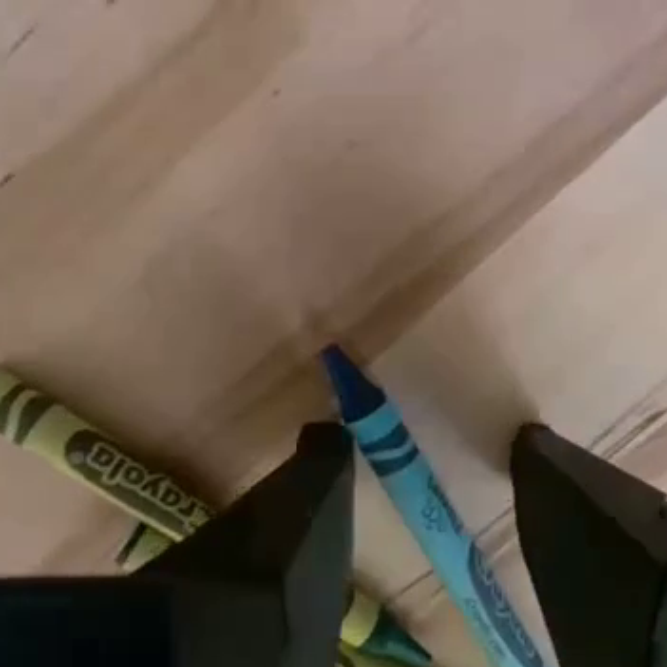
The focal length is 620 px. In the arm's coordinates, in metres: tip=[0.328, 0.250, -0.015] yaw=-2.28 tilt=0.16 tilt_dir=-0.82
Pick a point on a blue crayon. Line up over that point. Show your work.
Blue crayon: pixel (420, 500)
Spot straight below the gripper: (442, 447)
Gap right in the picture ~ -0.005 m
Gap up in the picture ~ -0.006 m
Picture right, in the arm's axes = (cos(yaw), sin(yaw)) = (cos(-2.28), sin(-2.28)) = (-0.651, -0.759)
Picture up, in the arm's axes = (-sin(yaw), cos(yaw)) = (0.759, -0.651)
Move = gap right * picture right + gap up * picture up = -0.005 * (-0.651, -0.759) + (-0.006) * (0.759, -0.651) = (-0.001, 0.008) m
New position = tip + move = (0.328, 0.250) + (-0.001, 0.008) = (0.327, 0.258) m
Length of the move = sqrt((-0.001)**2 + 0.008**2) = 0.008 m
Already lined up (within 0.02 m)? 0.008 < 0.02, so yes
